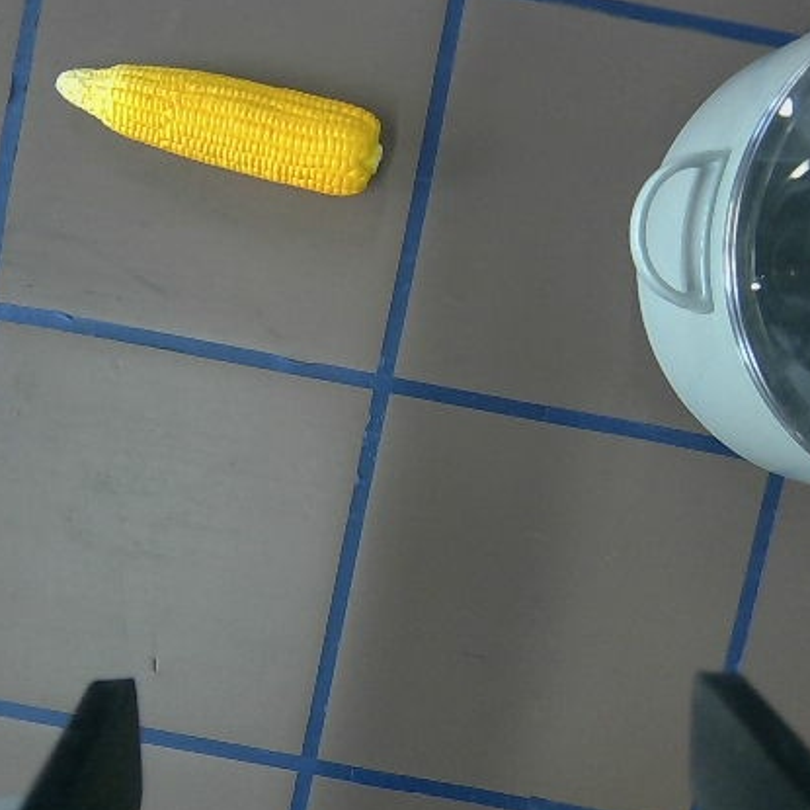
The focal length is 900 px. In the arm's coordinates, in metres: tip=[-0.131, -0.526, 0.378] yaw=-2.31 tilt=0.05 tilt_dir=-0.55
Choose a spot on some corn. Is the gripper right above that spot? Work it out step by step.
Corn: at (285, 135)
Going straight down, the gripper lands at: (365, 435)
Offset right in the image ≈ -0.043 m
Offset up in the image ≈ 0.167 m
Image right, in the arm's axes = (cos(yaw), sin(yaw)) = (cos(-2.31), sin(-2.31)) = (-0.674, -0.739)
Image up, in the arm's axes = (-sin(yaw), cos(yaw)) = (0.739, -0.674)
Move = offset right × image right + offset up × image up = -0.043 × (-0.674, -0.739) + 0.167 × (0.739, -0.674) = (0.152, -0.081) m
Goal = tip + move = (-0.131, -0.526) + (0.152, -0.081) = (0.021, -0.607) m
Distance to move = √(0.152² + (-0.081)²) = 0.172 m
Lined up (within 0.02 m)? 0.172 ≥ 0.02, so no
